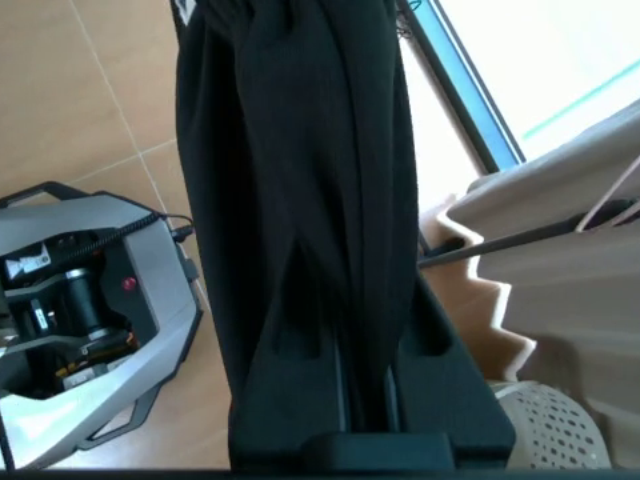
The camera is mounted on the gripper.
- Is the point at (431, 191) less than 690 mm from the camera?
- No.
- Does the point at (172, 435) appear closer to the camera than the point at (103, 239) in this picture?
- No.
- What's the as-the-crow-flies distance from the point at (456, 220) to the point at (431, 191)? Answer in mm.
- 120 mm.
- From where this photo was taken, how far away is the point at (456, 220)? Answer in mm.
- 1323 mm.
